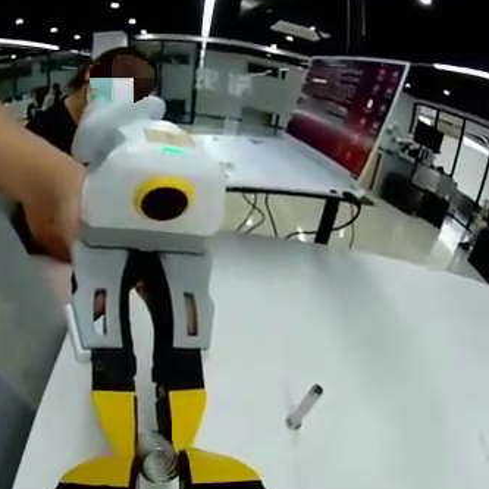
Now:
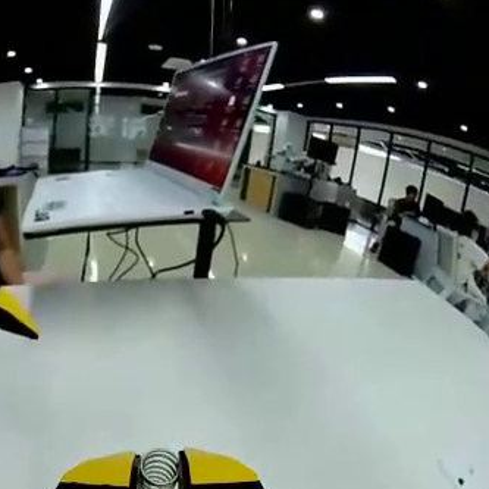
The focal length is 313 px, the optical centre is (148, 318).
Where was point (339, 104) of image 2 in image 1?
[446, 92]
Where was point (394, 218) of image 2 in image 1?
[488, 220]
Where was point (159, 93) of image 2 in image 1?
[267, 53]
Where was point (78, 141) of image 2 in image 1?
[184, 93]
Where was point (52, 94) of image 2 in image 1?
[157, 45]
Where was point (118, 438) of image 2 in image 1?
[272, 358]
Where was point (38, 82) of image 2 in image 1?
[143, 33]
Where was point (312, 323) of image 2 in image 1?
[409, 303]
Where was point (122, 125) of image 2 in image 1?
[228, 81]
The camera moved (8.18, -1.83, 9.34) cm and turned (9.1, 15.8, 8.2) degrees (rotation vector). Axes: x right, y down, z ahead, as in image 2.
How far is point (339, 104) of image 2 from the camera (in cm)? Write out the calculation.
Same point in image 1: (446, 92)
Lens distortion: too large to triangulate
Depth ≈ 408.6 cm
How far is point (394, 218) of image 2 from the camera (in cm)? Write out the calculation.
Same point in image 1: (488, 220)
Lens distortion: too large to triangulate
Depth ≈ 349.1 cm
